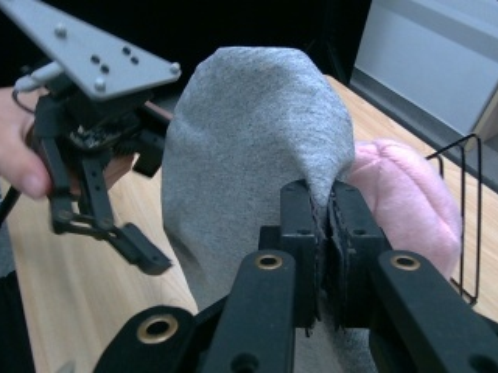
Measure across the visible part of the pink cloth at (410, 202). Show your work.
Actual size ≈ 10.9 cm
Edges: (369, 142), (454, 267)
Size in pixels = √((454 − 369)² + (267 − 142)²) = 151 px
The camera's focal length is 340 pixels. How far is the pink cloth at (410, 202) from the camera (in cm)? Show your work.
Distance from the camera = focal length × actual size ÷ size in pixels = 340 × 10.9 ÷ 151 = 24.5 cm
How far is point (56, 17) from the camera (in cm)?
18.7
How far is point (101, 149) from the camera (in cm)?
22.7
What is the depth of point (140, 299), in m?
0.360
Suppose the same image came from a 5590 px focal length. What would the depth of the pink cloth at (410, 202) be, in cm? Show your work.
Distance from the camera = focal length × actual size ÷ size in pixels = 5590 × 10.9 ÷ 151 = 403.5 cm
